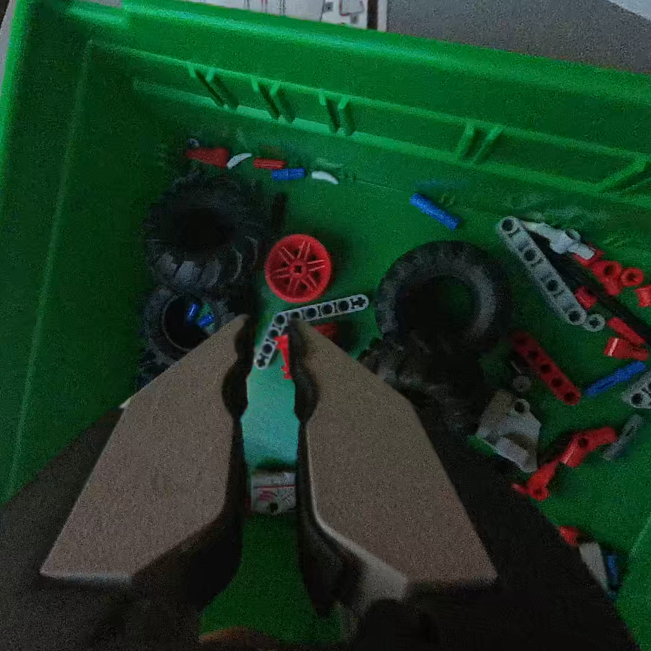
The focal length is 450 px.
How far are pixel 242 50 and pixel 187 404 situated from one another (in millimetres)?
108

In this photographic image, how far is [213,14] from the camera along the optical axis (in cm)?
12.9

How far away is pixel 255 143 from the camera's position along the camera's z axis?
21.2 centimetres

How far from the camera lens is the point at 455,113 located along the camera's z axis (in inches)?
5.67

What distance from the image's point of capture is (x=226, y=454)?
8.0 cm

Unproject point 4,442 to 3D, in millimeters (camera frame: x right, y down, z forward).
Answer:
(-133, 49, 167)

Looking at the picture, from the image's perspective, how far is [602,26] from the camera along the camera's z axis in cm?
21.1

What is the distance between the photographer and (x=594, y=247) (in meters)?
0.211

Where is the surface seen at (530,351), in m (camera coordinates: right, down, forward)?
(0.088, 0.014, 0.214)

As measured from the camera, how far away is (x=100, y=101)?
0.171 metres

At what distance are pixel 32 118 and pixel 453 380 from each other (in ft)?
0.563

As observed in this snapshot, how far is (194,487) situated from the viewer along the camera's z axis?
0.073 metres

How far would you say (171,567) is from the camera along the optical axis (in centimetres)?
6.0

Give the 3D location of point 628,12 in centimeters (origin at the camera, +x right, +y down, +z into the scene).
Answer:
(11.6, -12.2, 20.9)

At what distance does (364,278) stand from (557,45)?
0.396 ft
